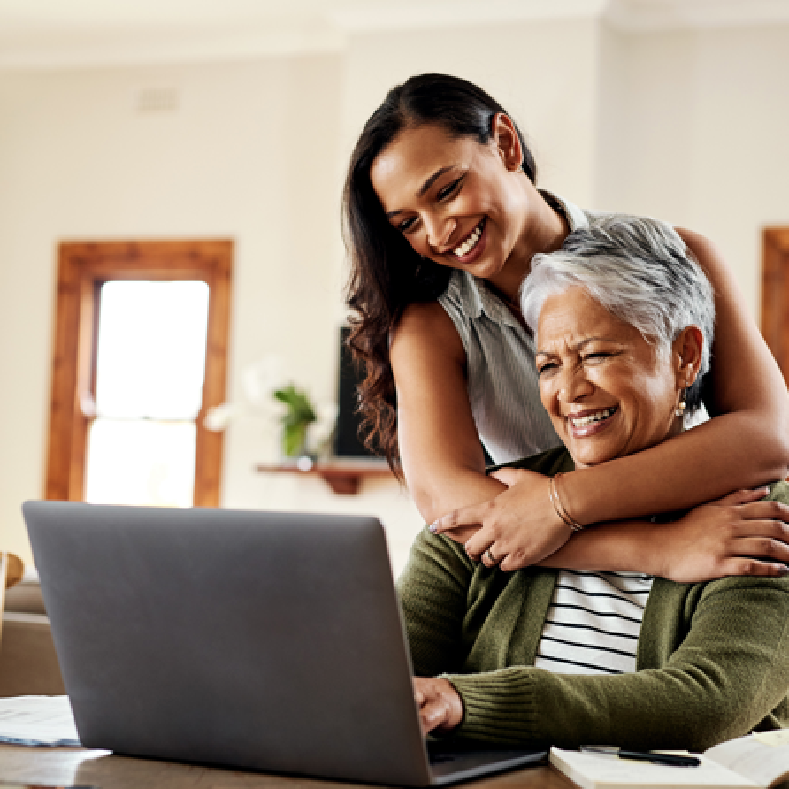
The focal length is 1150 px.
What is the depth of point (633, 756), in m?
0.988
